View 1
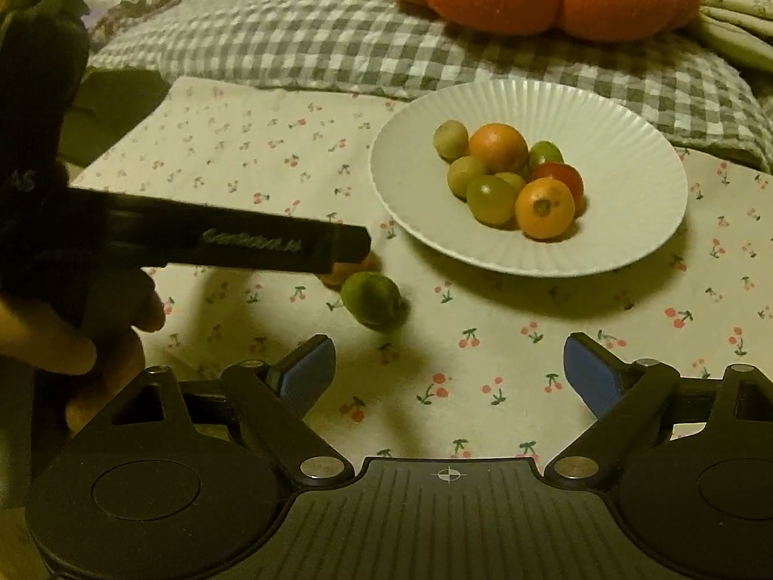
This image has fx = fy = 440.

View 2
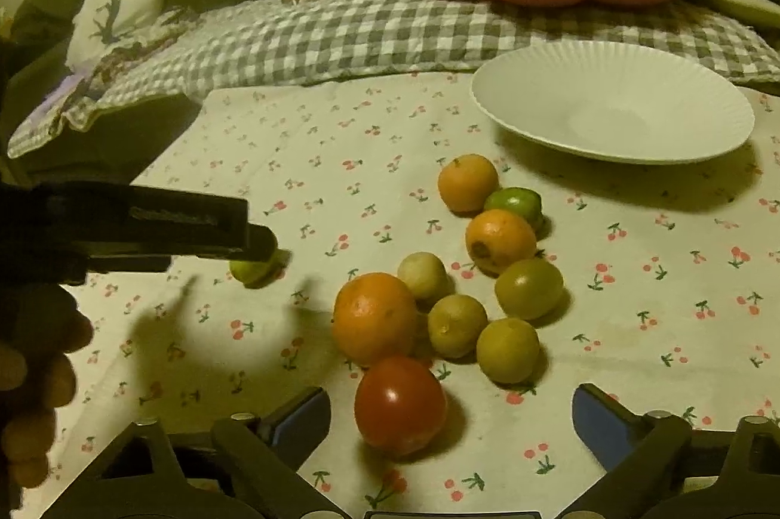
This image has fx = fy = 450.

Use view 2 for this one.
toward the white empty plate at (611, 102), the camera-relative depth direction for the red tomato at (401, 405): farther
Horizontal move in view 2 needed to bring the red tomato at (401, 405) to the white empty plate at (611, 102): right.
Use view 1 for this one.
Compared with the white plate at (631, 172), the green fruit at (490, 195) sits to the left in the photo.
